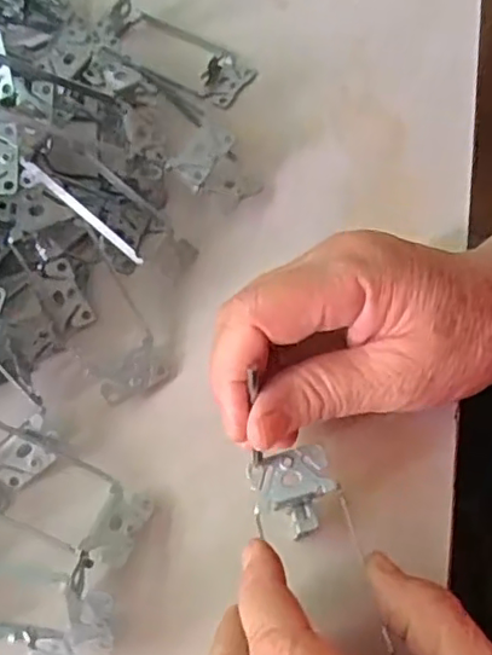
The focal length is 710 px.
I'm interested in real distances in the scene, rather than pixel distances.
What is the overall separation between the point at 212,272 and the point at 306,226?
2.20 inches

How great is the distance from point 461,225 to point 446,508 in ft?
0.470

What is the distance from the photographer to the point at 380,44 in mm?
417

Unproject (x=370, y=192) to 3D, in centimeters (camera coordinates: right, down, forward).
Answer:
(6.5, -6.9, 37.1)

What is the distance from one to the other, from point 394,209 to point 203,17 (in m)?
0.171

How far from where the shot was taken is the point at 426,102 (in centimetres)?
38.9

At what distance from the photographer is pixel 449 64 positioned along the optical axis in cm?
39.9

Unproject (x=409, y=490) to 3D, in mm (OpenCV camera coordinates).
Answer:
(72, 72, 303)

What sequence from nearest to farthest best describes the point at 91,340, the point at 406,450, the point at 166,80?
the point at 406,450 → the point at 91,340 → the point at 166,80

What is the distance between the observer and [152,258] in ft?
1.092

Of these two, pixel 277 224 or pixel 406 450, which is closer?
pixel 406 450

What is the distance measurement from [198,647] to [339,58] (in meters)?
0.320

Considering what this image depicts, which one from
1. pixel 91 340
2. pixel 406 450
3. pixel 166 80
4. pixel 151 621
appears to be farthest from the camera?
pixel 166 80

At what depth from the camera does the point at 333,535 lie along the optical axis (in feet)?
0.947

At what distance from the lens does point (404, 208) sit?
0.366 metres

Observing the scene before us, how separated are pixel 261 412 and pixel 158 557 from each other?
8.6 centimetres

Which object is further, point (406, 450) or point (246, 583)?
point (406, 450)

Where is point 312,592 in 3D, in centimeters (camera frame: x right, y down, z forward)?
(2.7, 10.9, 28.2)

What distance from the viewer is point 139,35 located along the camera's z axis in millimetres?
425

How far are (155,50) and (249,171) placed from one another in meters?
0.106

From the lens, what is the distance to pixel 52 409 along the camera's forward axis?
327 millimetres

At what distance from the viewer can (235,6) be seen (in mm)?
435

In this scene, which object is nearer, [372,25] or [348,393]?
[348,393]
